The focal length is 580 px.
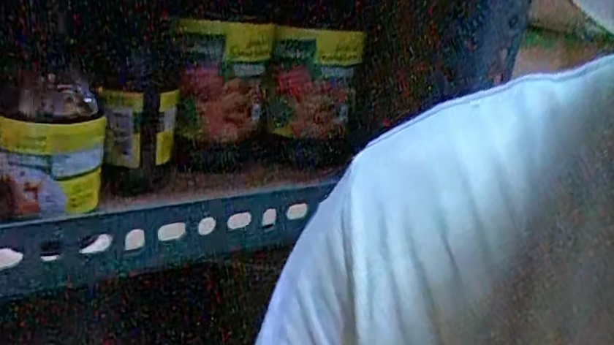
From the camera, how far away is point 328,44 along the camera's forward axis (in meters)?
0.41

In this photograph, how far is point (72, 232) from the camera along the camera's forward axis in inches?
10.44

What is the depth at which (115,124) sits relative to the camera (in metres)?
0.32

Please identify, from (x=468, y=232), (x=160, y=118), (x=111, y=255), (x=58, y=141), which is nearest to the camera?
(x=468, y=232)

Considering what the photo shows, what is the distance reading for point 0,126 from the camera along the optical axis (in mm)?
250

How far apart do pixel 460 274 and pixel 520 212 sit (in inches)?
1.06

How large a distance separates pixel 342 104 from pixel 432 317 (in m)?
0.27

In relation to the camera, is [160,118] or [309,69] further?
[309,69]

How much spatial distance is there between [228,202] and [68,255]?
0.08 m

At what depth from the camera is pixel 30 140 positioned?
24.8 cm

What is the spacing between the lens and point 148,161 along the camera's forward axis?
1.171 feet

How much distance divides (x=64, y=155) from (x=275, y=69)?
0.17 m

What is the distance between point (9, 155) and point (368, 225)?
0.520 feet

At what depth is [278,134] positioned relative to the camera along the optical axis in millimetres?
418

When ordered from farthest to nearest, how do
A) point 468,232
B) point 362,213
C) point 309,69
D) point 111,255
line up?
point 309,69, point 111,255, point 362,213, point 468,232

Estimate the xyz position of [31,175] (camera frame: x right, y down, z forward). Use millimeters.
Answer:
(-119, 1, 253)

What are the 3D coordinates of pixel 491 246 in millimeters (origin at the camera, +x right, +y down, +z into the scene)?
(58, 23, 182)

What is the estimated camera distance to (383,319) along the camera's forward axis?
7.27 inches

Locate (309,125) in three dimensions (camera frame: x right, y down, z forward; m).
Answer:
(0.002, -0.035, 0.429)

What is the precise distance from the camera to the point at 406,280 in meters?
0.18

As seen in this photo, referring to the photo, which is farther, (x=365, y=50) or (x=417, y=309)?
(x=365, y=50)

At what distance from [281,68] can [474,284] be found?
245 mm

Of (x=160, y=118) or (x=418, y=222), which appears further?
(x=160, y=118)
